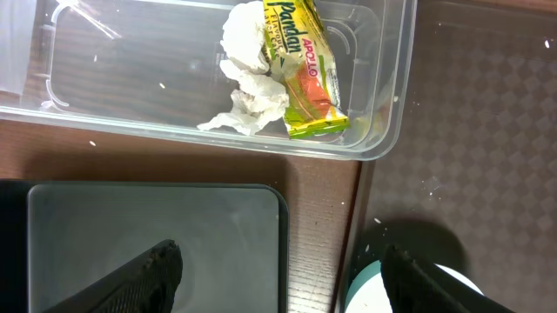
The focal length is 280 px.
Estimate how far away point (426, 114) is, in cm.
25.8
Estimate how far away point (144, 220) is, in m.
0.273
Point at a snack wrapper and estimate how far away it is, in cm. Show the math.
Location: (298, 55)
Endpoints: (270, 74), (333, 56)
Apparent size = √((333 - 270)² + (74 - 56)²) = 66 px
Real size ≈ 5.4 cm
Distance = focal length · real size / apparent size = 280 · 5.4 / 66 = 22.9 cm
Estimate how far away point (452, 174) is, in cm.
25.9
